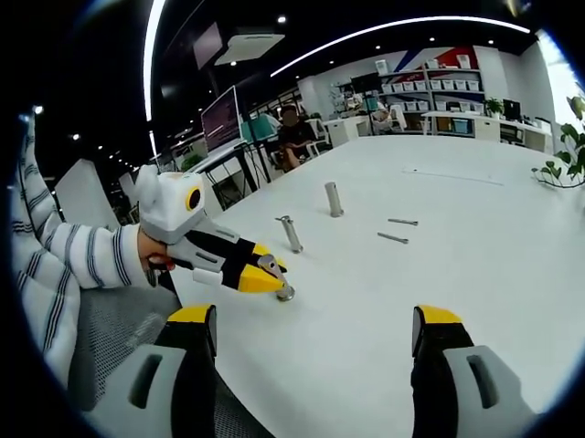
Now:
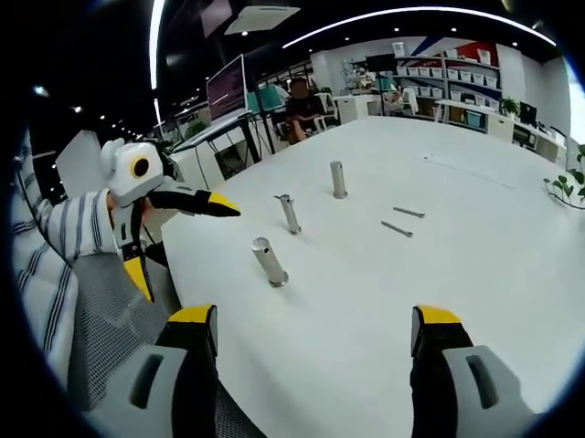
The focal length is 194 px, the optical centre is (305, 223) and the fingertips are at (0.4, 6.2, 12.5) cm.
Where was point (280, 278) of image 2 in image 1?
[286, 293]
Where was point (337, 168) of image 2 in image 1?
[332, 188]
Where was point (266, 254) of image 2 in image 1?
[272, 269]
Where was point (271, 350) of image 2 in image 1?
[280, 360]
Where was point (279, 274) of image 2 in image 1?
[285, 289]
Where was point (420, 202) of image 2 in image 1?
[412, 211]
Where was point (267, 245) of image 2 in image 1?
[273, 260]
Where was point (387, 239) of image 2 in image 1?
[383, 249]
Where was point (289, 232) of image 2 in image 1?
[291, 251]
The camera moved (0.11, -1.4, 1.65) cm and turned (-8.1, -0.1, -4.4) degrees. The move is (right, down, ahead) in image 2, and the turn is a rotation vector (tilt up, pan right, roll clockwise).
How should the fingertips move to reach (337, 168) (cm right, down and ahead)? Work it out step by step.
Match in image 1: (332, 188)
Lens distortion: small
Without the rotation = (332, 188) rotated by (8.1, 0.1, 4.4) degrees = (337, 161)
Shift in y = 161 - 168 = -7 px, too small to triangulate
Depth ≈ 31.1 cm
Right of the camera ≈ 5.4 cm
Down from the camera ≈ -9.2 cm
Offset = (right, down, depth) - fingertips = (5.4, -9.2, 31.1) - (0.4, 6.2, 12.5) = (5.0, -15.4, 18.6) cm
Would closing now pinch that exact spot? no
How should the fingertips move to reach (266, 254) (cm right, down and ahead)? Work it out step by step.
Match in image 1: (272, 269)
Lens distortion: too large to triangulate
Depth ≈ 19.2 cm
Right of the camera = (x - centre x) · depth / focal length = (266 - 305) · 19.2 / 194 = -3.9 cm
Down from the camera = (y - centre y) · depth / focal length = (254 - 223) · 19.2 / 194 = 3.1 cm
Offset = (right, down, depth) - fingertips = (-3.9, 3.1, 19.2) - (0.4, 6.2, 12.5) = (-4.3, -3.1, 6.7) cm
Would closing now pinch that exact spot? no
